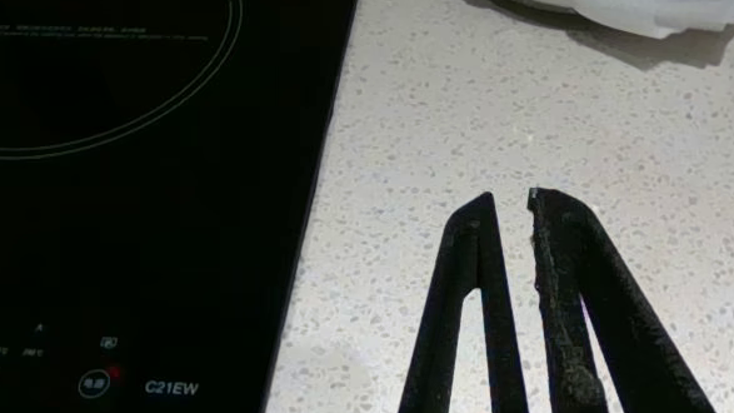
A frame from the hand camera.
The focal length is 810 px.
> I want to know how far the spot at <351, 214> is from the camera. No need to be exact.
It's about 0.38 m away.
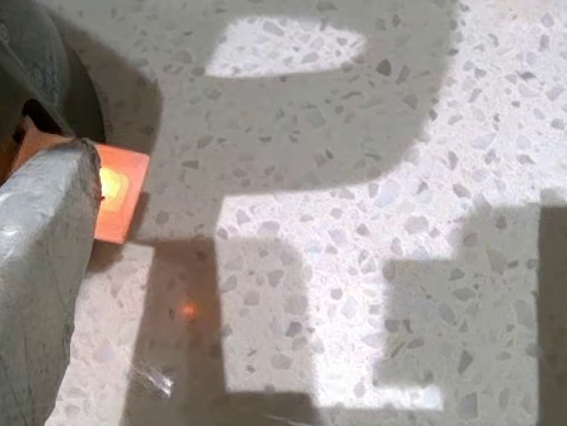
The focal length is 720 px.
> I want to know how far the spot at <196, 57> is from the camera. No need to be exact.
It's about 0.18 m away.
